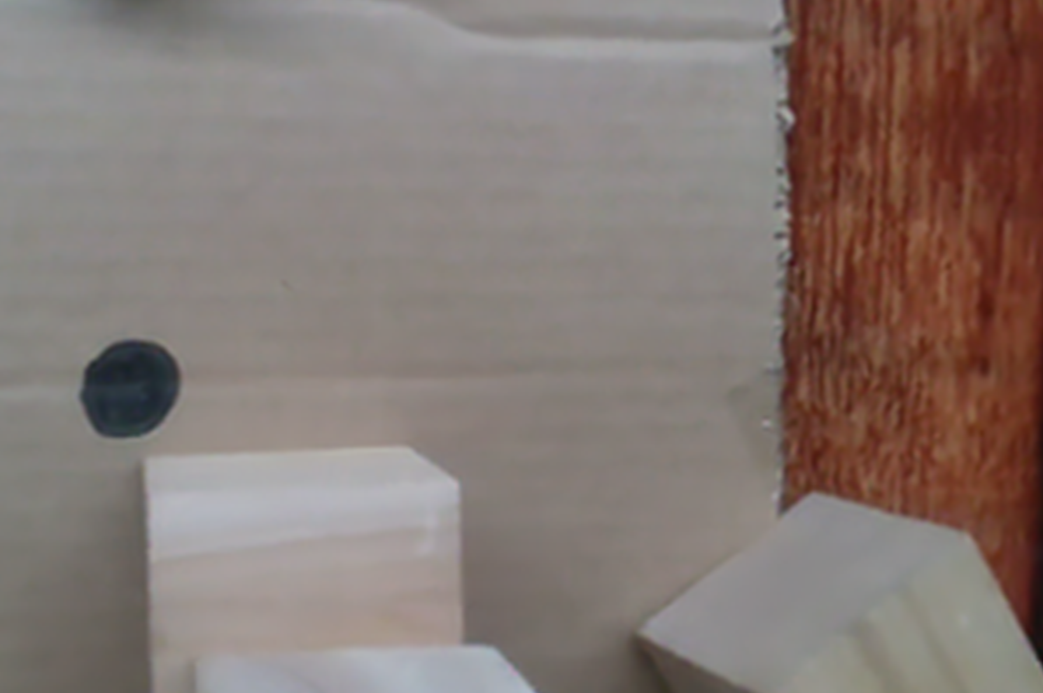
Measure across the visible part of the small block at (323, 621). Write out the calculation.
True size ~ 5.9 cm
Endpoints: (153, 628), (461, 616)
Apparent size = sqrt((461 - 153)**2 + (628 - 616)**2) = 308 px
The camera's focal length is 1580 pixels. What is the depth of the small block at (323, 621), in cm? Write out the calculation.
Distance = focal length * true size / apparent size = 1580 * 5.9 / 308 = 30.3 cm
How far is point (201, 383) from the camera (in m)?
0.357
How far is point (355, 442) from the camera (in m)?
0.365
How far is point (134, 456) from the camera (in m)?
0.355
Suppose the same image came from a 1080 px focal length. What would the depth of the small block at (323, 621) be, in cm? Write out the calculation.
Distance = focal length * true size / apparent size = 1080 * 5.9 / 308 = 20.7 cm
